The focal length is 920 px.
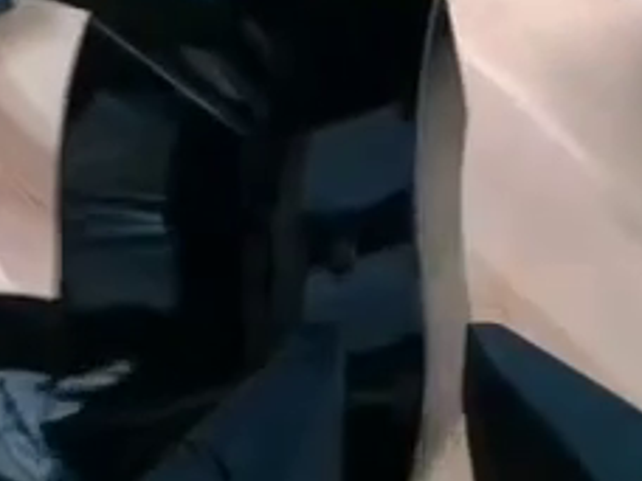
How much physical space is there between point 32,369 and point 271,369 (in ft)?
0.716

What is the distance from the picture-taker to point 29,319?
29.1 cm

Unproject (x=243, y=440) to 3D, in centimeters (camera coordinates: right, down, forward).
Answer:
(-0.6, 1.6, 7.4)

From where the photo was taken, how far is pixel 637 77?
318mm

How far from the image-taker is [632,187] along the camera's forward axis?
30.4cm

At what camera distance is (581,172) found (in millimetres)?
308

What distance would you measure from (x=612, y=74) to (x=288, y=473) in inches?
11.15

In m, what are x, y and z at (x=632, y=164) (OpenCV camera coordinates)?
(0.105, -0.026, 0.307)

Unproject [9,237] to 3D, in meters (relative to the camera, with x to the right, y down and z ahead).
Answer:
(-0.112, -0.001, 0.331)

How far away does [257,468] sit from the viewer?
70 millimetres

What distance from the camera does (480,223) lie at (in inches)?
12.08

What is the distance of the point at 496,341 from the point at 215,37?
0.073 meters

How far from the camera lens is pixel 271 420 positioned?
78 mm

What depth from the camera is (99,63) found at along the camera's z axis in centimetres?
17.1

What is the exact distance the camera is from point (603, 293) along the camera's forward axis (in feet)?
0.956
